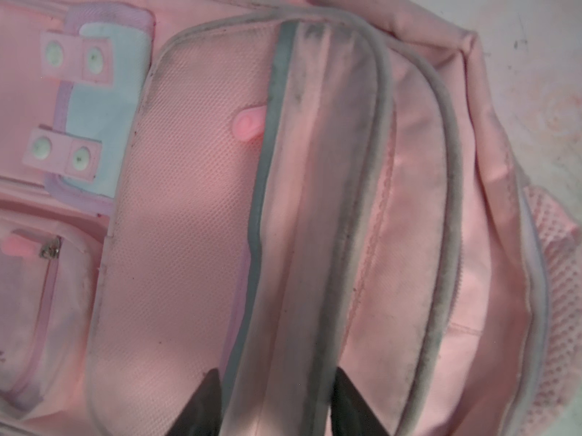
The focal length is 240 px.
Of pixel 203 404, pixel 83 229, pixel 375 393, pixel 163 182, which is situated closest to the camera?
pixel 203 404

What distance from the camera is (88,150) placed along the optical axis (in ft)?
0.473

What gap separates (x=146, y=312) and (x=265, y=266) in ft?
0.244

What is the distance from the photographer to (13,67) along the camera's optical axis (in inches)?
6.05

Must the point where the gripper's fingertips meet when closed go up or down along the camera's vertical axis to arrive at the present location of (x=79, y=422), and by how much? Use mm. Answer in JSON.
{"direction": "down", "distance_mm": 59}

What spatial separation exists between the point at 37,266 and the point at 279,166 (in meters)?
0.167

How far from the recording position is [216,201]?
117 mm

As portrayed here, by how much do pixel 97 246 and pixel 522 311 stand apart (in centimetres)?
22.4

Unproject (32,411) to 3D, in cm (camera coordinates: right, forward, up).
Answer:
(-15.9, 12.9, -11.0)

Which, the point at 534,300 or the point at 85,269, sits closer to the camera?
the point at 534,300

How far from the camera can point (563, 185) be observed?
0.613 feet

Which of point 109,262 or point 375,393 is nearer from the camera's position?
point 375,393

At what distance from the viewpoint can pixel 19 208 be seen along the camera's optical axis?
148 millimetres

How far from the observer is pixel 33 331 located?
138mm

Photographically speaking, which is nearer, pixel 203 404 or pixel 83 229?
pixel 203 404

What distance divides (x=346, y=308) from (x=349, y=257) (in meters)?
0.017

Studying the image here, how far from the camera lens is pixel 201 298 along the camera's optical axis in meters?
0.116

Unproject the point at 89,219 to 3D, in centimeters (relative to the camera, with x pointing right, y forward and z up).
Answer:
(-12.8, 14.6, -0.1)

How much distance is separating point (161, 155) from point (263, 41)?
71 mm

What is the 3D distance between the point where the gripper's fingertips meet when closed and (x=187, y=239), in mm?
71

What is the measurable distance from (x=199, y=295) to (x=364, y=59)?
0.115 m

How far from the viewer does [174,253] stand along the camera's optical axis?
0.120m

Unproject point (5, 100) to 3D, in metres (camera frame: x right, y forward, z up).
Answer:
(-0.185, 0.151, 0.072)

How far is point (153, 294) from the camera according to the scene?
122 mm

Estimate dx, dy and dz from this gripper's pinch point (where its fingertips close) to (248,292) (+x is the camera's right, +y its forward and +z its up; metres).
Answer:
(-0.011, 0.015, 0.027)

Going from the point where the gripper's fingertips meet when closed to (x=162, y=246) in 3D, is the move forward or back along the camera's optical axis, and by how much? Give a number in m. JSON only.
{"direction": "forward", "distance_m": 0.032}

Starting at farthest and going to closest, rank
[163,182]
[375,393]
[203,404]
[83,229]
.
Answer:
[83,229]
[163,182]
[375,393]
[203,404]
